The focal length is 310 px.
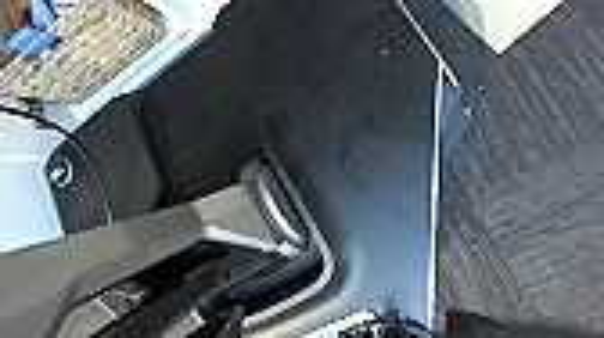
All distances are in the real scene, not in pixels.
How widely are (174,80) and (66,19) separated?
0.20m

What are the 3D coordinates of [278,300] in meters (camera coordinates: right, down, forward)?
(-0.020, 0.169, 0.412)

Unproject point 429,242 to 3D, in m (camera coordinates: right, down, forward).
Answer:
(0.160, 0.084, 0.368)

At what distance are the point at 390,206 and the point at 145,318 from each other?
0.29 metres

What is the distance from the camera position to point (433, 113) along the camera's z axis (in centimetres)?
37.3

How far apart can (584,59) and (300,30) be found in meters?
0.54

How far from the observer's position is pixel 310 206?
0.41m

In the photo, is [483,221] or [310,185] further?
[483,221]

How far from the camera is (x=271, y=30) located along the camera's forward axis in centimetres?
44.7

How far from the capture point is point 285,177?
388 millimetres

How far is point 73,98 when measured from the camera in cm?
72.7

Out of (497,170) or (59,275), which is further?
(497,170)

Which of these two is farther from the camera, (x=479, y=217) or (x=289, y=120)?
(x=479, y=217)

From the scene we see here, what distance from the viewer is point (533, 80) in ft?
1.94

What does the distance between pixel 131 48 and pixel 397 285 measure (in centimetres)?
69.2

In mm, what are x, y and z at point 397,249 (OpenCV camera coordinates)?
(125, 94, 378)

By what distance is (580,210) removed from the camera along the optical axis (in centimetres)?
57.9

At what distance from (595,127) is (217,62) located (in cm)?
68.9

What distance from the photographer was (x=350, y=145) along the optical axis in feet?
1.32

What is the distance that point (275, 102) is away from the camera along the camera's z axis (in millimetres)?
439

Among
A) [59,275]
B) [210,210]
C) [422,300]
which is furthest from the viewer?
[422,300]

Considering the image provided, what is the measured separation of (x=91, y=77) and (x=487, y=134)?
0.85 m

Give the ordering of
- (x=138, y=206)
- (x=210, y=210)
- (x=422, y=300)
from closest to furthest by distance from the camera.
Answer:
1. (x=210, y=210)
2. (x=422, y=300)
3. (x=138, y=206)
